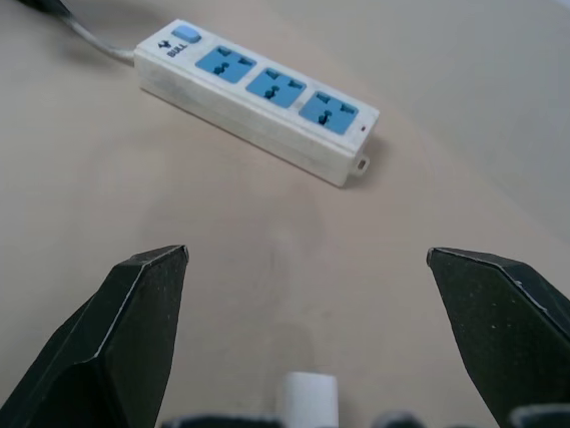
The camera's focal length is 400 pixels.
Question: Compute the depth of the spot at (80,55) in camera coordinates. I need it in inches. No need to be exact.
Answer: 12 in

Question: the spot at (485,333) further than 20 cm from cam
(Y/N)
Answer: N

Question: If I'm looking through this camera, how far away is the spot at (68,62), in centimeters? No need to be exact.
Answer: 30 cm

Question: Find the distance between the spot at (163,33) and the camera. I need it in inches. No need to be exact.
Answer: 11 in

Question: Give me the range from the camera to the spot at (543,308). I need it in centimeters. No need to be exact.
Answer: 7 cm

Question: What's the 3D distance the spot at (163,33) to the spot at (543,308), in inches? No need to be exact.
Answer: 12 in

